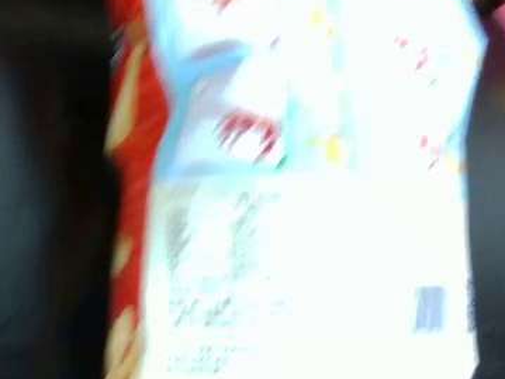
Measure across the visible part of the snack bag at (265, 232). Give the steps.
Physical span ≈ 12.2 cm
Endpoints: (118, 228), (466, 239)
Apparent span = √((466 - 118)² + (239 - 228)²) = 348 px
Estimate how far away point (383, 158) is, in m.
0.273
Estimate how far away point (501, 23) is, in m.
0.474
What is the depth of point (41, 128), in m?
0.313
